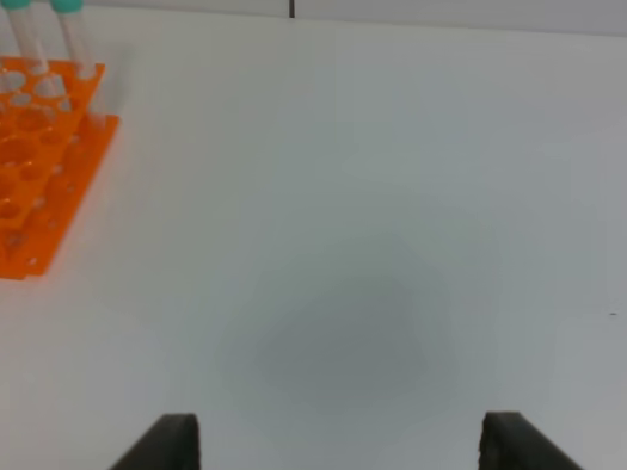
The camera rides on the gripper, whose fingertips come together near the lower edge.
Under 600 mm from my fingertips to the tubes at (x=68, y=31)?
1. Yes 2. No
1. Yes
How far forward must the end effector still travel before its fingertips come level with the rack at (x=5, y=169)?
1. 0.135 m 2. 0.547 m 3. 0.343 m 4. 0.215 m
3. 0.343 m
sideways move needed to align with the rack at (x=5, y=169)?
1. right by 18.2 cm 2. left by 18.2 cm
2. left by 18.2 cm
